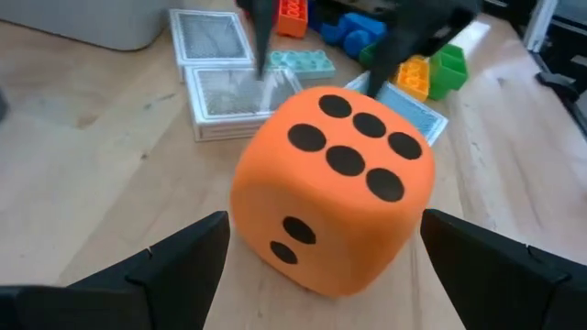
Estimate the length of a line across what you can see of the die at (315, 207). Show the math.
Physical size ≈ 9.9 cm
Edges: (273, 266), (388, 108)
Size in the image = sqrt((388 - 273)^2 + (266 - 108)^2) = 195 px
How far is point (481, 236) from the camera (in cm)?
8.0
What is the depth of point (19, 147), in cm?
18.4
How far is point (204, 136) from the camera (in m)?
0.22
